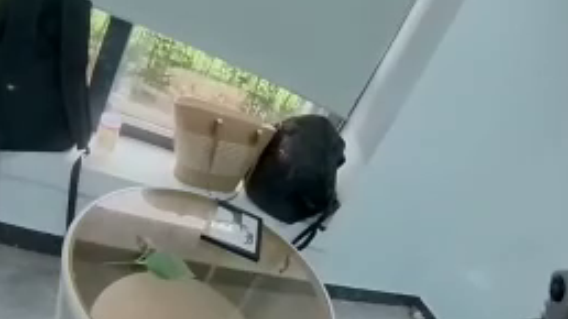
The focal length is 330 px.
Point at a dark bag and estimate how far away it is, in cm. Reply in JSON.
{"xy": [291, 183], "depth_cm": 115.5}
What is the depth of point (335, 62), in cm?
129.8
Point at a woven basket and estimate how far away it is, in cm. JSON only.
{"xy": [219, 144], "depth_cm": 112.8}
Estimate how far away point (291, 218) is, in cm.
129.0
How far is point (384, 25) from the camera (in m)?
1.266
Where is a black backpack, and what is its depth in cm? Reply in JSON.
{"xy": [27, 78], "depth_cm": 77.7}
